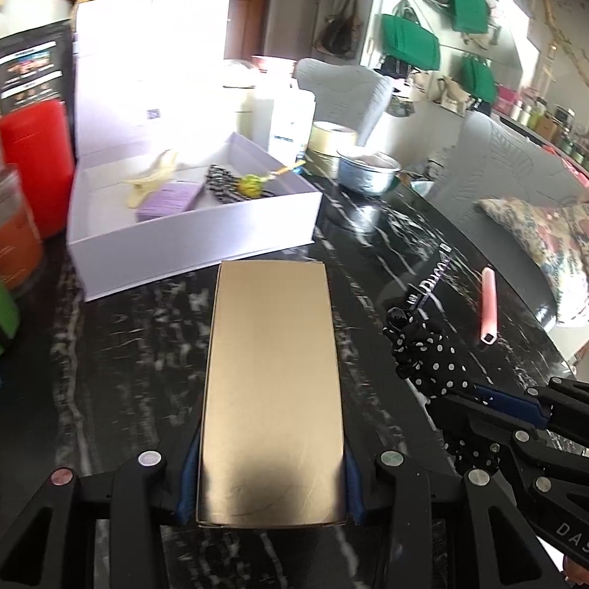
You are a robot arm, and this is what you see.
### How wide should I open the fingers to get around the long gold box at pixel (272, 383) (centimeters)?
4.3 centimeters

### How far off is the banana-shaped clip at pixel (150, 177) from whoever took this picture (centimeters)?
32.2 centimeters

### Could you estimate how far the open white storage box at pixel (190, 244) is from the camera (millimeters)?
237 millimeters

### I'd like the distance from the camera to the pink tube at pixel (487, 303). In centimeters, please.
26.6 centimeters

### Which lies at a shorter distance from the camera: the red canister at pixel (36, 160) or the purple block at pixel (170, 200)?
The red canister

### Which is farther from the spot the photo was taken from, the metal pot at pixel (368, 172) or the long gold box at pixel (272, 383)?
The metal pot

